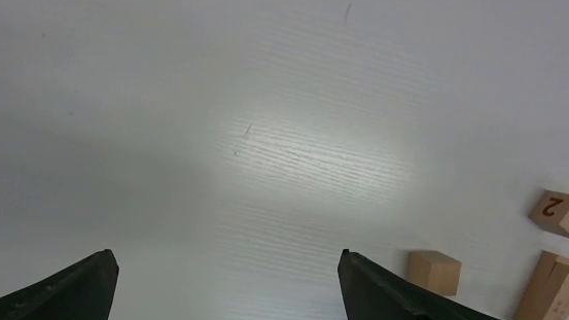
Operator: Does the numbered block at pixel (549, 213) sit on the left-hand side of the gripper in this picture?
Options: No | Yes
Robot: No
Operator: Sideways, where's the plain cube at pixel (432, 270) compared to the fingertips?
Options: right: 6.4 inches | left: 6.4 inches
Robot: right: 6.4 inches
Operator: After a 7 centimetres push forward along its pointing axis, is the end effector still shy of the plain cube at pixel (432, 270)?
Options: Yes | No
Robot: Yes
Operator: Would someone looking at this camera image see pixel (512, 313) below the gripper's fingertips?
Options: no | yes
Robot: yes
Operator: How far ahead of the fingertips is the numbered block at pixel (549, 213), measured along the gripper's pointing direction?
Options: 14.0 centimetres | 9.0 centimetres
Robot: 14.0 centimetres
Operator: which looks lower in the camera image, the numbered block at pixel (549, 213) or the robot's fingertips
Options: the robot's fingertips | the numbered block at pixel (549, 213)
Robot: the robot's fingertips
